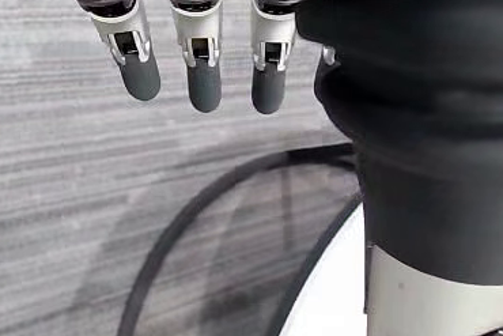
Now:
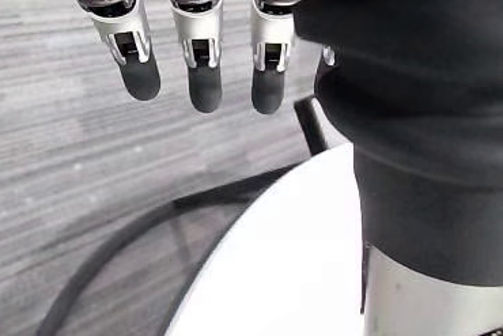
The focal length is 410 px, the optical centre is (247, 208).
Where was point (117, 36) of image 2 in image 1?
on the gripper
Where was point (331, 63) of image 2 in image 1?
on the gripper
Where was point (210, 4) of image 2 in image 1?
on the gripper
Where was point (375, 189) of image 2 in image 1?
on the gripper
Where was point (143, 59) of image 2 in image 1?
on the gripper
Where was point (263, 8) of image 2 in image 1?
on the gripper
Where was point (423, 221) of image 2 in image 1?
on the gripper
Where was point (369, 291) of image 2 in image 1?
on the gripper
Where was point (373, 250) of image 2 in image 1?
on the gripper
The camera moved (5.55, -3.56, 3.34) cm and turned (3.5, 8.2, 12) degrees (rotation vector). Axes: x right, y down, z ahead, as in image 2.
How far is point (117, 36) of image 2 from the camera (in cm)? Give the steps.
Match in image 1: it moves with the camera, so can't triangulate
Depth by eye ≈ 15.3 cm
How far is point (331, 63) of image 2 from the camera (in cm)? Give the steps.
Match in image 1: it moves with the camera, so can't triangulate
Depth by eye ≈ 7.8 cm
